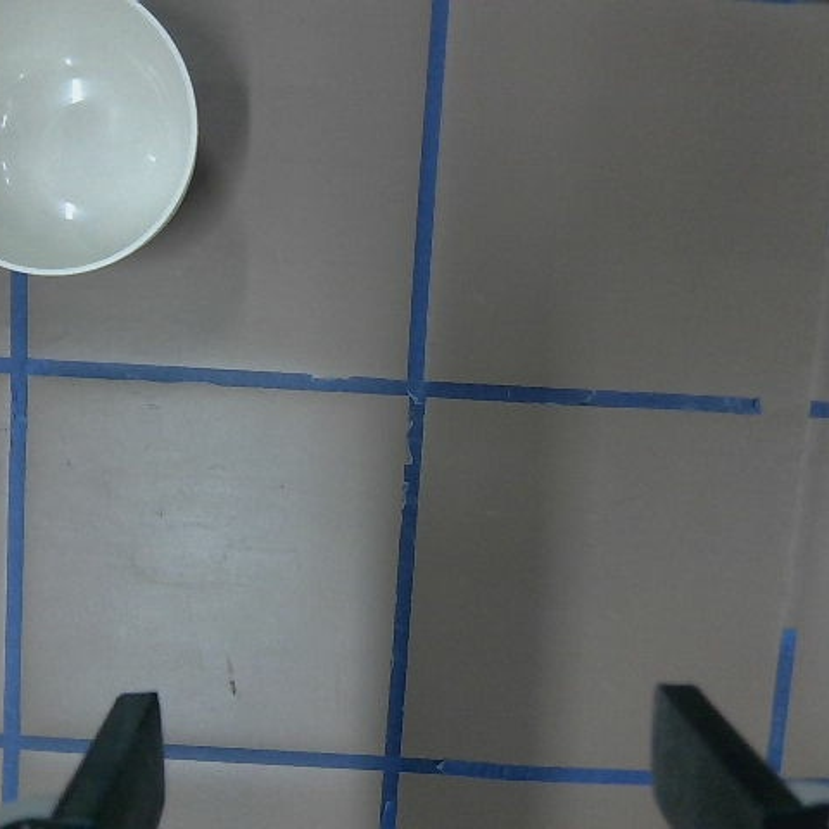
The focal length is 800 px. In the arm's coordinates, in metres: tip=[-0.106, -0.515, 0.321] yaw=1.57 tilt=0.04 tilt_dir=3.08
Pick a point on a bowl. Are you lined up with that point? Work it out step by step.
Bowl: pixel (49, 111)
Where the gripper would land: (363, 473)
Error right in the picture ≈ -0.180 m
Error up in the picture ≈ 0.218 m
Picture right, in the arm's axes = (cos(yaw), sin(yaw)) = (cos(1.57), sin(1.57)) = (0.001, 1.000)
Picture up, in the arm's axes = (-sin(yaw), cos(yaw)) = (-1.000, 0.001)
Move = error right * picture right + error up * picture up = -0.180 * (0.001, 1.000) + 0.218 * (-1.000, 0.001) = (-0.218, -0.180) m
Target = tip + move = (-0.106, -0.515) + (-0.218, -0.180) = (-0.324, -0.695) m
Length of the move = sqrt((-0.218)^2 + (-0.180)^2) = 0.283 m
Lined up (within 0.02 m)? 0.283 >= 0.02, so no
